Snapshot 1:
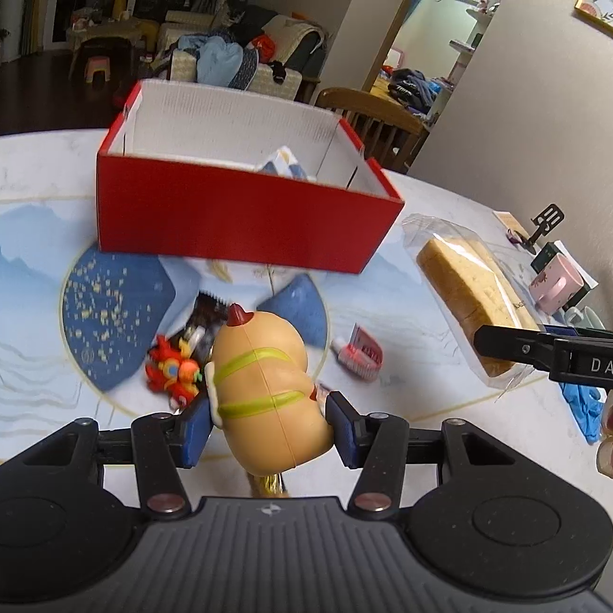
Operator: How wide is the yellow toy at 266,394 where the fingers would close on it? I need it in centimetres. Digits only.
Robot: 4.0
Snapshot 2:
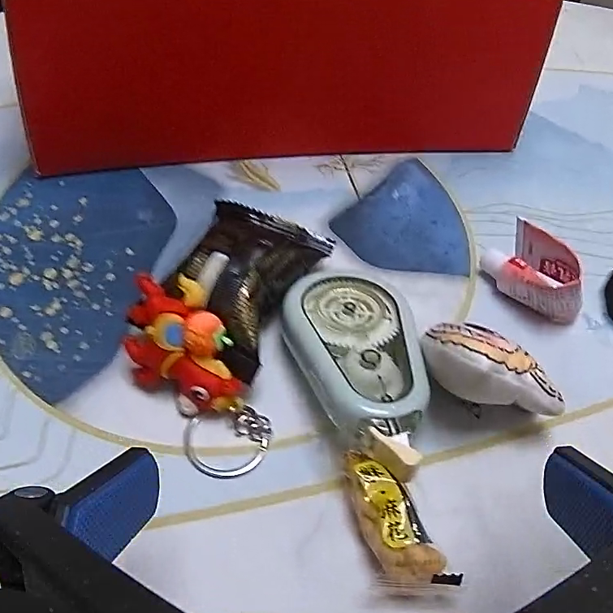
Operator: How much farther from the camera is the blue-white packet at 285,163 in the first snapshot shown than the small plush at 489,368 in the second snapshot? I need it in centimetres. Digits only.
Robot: 16.7
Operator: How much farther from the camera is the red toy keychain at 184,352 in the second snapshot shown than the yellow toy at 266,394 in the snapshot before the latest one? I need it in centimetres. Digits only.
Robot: 8.1
